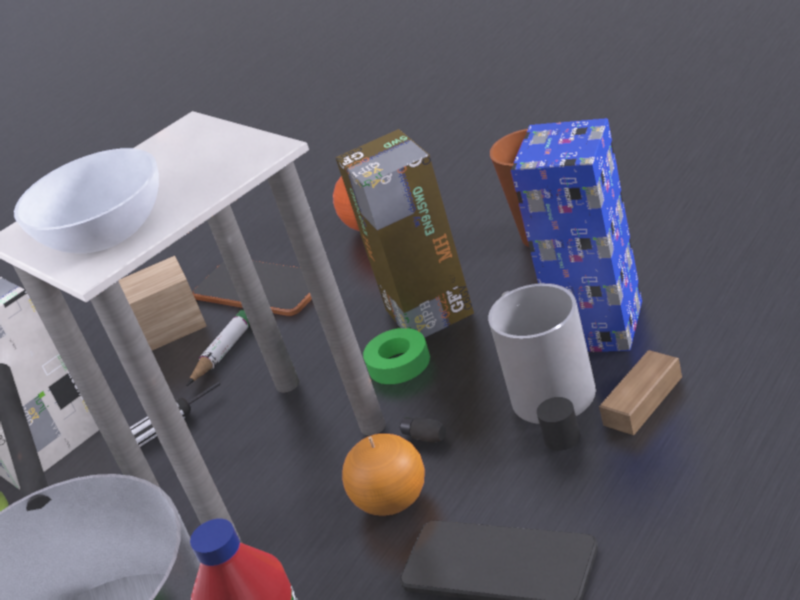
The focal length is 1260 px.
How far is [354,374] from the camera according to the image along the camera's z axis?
1.10 m

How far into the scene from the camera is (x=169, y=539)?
39.90 inches

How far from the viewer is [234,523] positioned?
1088mm

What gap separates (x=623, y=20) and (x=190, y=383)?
822 millimetres

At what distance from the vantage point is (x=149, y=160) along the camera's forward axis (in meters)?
0.94

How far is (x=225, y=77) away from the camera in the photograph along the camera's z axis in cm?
190.9

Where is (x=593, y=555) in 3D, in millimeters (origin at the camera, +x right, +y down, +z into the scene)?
(146, 192, 945)

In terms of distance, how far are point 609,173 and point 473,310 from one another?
228 millimetres

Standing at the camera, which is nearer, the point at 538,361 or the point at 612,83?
the point at 538,361

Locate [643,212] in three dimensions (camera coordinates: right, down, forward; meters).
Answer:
(0.255, -0.092, 1.313)

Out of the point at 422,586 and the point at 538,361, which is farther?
the point at 538,361

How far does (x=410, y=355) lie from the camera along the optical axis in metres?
1.19

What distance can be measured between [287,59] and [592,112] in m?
0.57

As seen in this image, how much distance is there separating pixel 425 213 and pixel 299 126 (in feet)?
1.89

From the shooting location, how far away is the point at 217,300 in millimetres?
1381

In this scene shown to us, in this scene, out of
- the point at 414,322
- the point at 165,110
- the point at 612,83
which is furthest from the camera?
the point at 165,110

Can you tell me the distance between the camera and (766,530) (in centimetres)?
92.9

